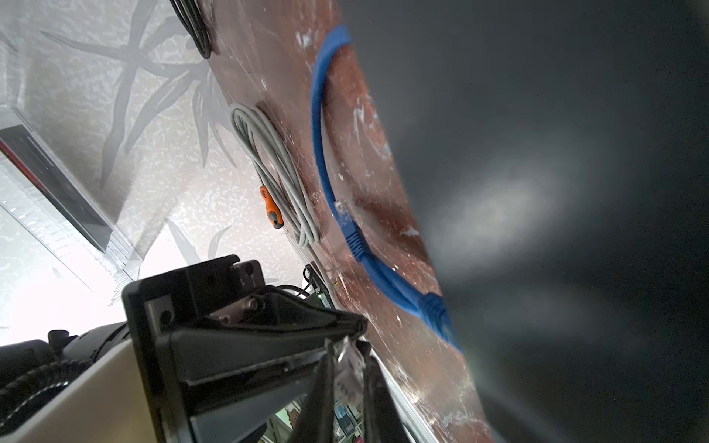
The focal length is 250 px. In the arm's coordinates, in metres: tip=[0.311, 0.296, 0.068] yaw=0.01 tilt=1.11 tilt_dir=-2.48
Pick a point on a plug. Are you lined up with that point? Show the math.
Plug: pixel (348, 374)
Spot straight below the gripper: (346, 363)
Gap right in the image ≈ 0.004 m
Gap up in the image ≈ -0.003 m
Image right, in the arm's axes = (cos(yaw), sin(yaw)) = (cos(0.01), sin(0.01)) = (1.000, 0.010)
Image up, in the arm's axes = (-sin(yaw), cos(yaw)) = (-0.010, 1.000)
Move = gap right × image right + gap up × image up = 0.004 × (1.000, 0.010) + (-0.003) × (-0.010, 1.000) = (0.004, -0.003) m
Target = tip + move = (0.311, 0.296) + (0.004, -0.003) = (0.315, 0.293) m
Distance to move = √(0.004² + (-0.003)²) = 0.005 m
Lined up (within 0.02 m)? 0.005 < 0.02, so yes
